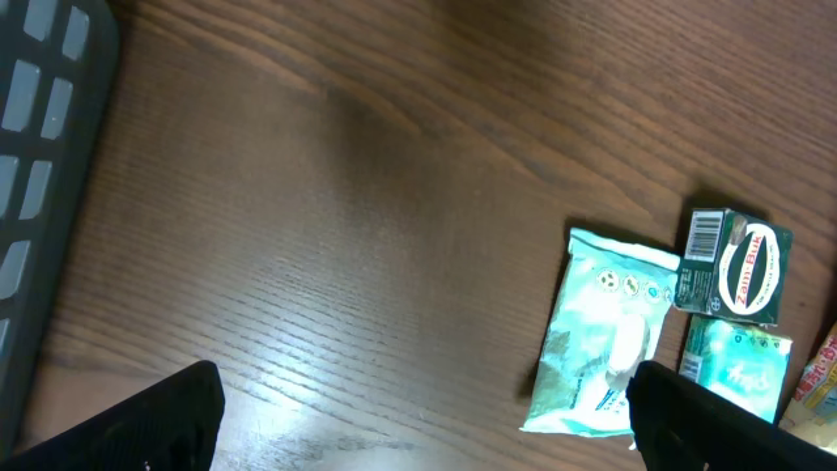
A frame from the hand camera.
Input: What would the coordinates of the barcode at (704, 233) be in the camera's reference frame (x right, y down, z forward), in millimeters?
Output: (173, -2, 259)
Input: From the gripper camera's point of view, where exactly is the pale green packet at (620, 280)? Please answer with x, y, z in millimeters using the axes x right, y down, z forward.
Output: (115, 25, 244)
